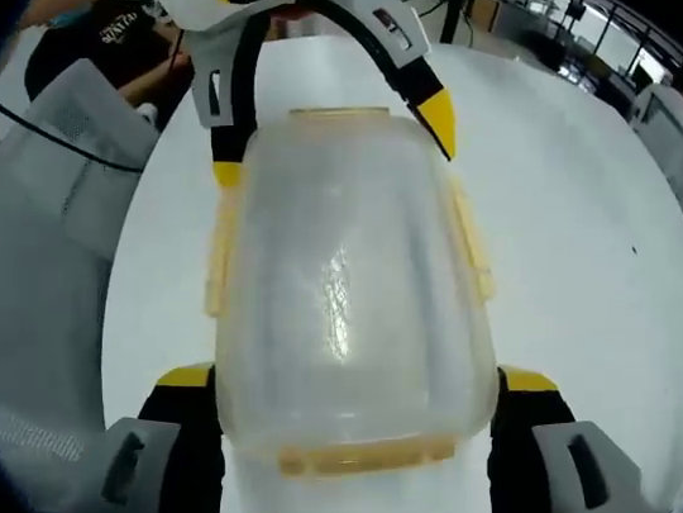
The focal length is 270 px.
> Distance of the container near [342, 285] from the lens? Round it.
Around 10 cm.
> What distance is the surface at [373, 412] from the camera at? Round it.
Around 8 cm.
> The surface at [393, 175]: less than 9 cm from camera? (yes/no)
No.
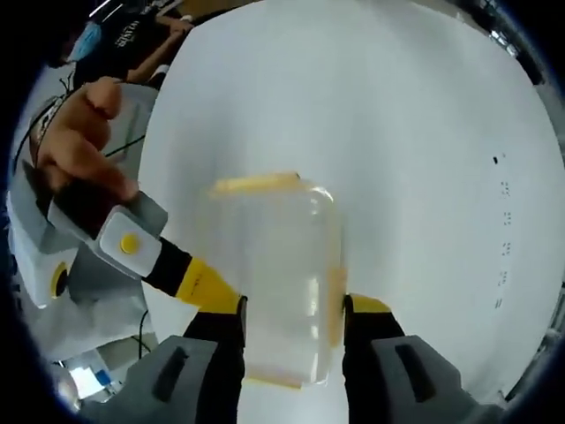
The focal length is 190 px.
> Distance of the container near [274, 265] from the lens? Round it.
Around 19 cm.
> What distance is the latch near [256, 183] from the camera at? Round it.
Around 20 cm.
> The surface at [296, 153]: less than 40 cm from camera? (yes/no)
Yes.
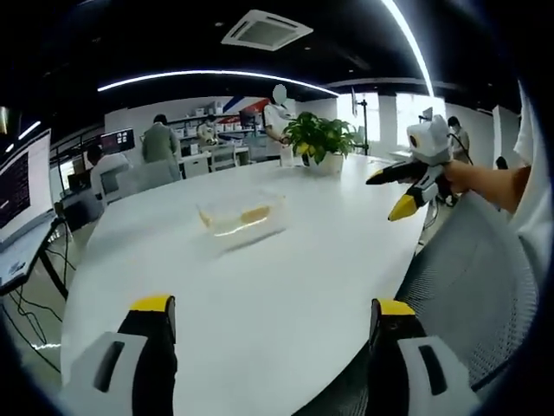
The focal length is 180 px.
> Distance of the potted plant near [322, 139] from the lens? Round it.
Around 78 cm.
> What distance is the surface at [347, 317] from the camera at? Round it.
Around 20 cm.
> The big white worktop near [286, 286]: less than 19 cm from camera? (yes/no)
No.
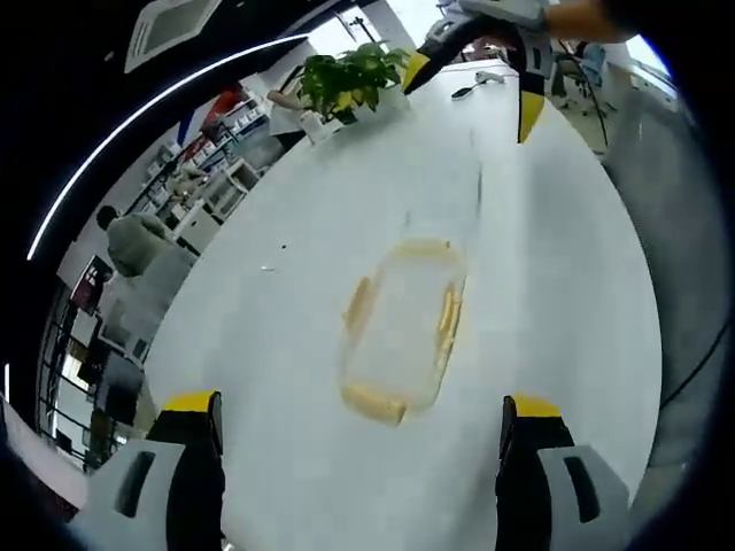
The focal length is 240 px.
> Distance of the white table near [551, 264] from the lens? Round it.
Around 20 cm.
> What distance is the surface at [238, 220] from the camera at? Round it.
Around 77 cm.
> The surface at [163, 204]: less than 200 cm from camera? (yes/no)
No.
